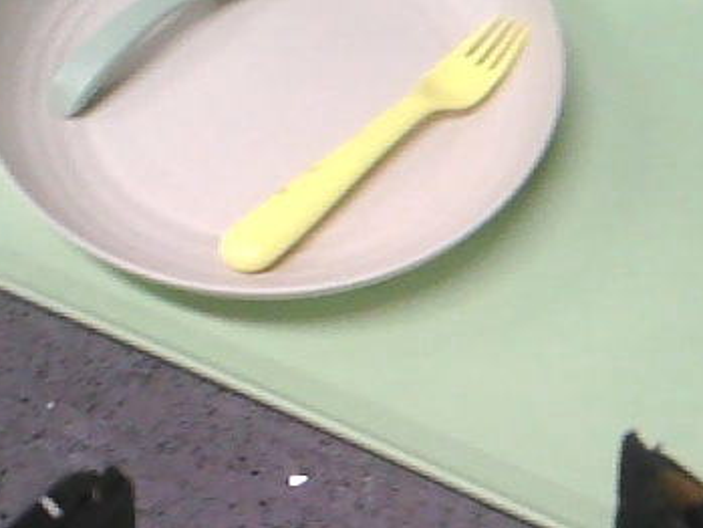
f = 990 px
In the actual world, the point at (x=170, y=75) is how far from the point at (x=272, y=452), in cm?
16.9 centimeters

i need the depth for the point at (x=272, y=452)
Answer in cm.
33.1 centimeters

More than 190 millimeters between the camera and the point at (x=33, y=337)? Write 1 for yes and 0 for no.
1

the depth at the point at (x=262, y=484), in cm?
32.5 centimeters

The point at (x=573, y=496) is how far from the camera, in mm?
320 millimeters

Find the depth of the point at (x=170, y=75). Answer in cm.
41.1 centimeters

